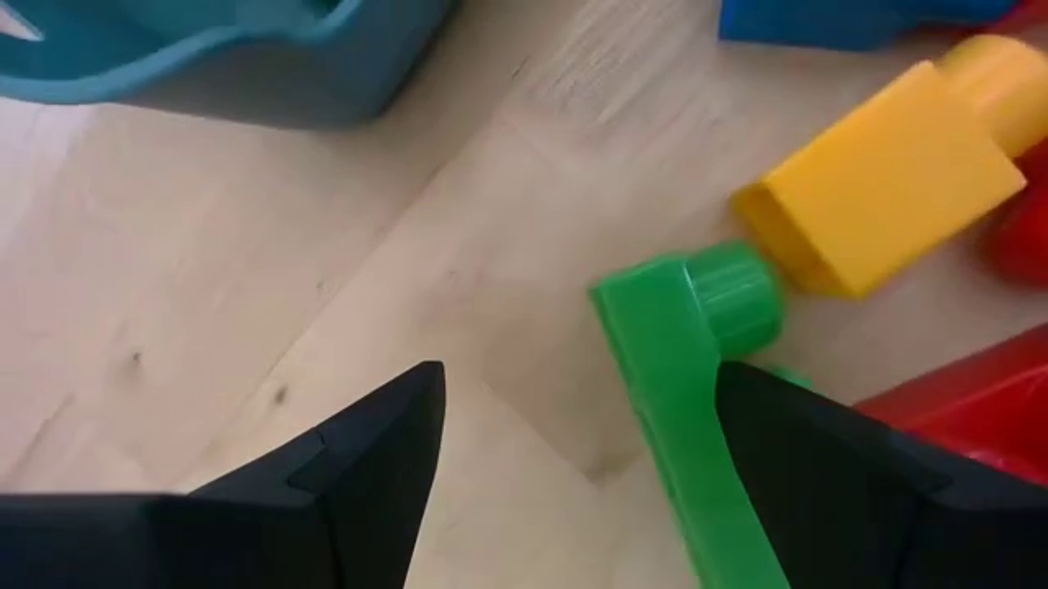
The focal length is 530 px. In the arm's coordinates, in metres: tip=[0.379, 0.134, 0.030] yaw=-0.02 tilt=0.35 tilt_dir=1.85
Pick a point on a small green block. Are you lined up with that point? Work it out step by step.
Small green block: pixel (680, 354)
Spot straight below the gripper: (579, 368)
Gap right in the image ≈ 0.021 m
Gap up in the image ≈ 0.007 m
Image right, in the arm's axes = (cos(yaw), sin(yaw)) = (cos(-0.02), sin(-0.02)) = (1.000, -0.020)
Image up, in the arm's axes = (-sin(yaw), cos(yaw)) = (0.020, 1.000)
Move = gap right · image right + gap up · image up = 0.021 · (1.000, -0.020) + 0.007 · (0.020, 1.000) = (0.021, 0.007) m
Target = tip + move = (0.379, 0.134) + (0.021, 0.007) = (0.400, 0.141) m
Distance to move = √(0.021² + 0.007²) = 0.022 m
Lined up (within 0.02 m)? 0.022 ≥ 0.02, so no
